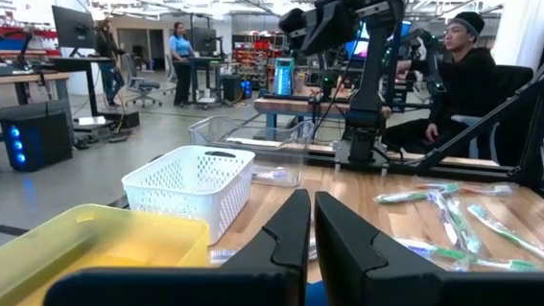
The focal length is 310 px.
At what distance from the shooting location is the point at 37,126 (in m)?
3.373

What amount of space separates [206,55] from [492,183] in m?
5.629

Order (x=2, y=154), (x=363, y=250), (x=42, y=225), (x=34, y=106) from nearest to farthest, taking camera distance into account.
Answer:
(x=363, y=250), (x=42, y=225), (x=34, y=106), (x=2, y=154)

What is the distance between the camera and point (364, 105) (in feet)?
2.327

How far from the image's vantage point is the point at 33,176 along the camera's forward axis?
3216 millimetres

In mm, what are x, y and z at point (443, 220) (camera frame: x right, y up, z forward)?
(304, -119, 534)

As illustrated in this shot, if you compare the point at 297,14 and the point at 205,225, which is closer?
the point at 205,225

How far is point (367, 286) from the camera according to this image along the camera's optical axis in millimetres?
57

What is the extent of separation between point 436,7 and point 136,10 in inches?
192.15

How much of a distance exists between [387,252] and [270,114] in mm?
2059

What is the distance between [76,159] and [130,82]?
231.4cm

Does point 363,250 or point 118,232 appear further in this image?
point 118,232

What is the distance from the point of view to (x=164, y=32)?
5669 millimetres

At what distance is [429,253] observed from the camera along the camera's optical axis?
0.424 m

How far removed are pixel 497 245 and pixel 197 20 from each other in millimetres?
5990

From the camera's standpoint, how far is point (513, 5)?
12.382ft

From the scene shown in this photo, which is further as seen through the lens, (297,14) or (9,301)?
(297,14)

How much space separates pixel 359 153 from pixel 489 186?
292mm

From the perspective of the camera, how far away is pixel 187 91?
5958 millimetres

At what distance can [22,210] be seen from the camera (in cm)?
252.7

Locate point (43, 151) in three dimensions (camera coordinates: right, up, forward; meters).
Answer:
(-2.482, 0.020, 3.452)

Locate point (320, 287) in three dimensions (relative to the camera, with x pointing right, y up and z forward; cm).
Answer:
(5.6, -15.2, 34.7)

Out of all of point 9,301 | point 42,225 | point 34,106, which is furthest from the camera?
point 34,106
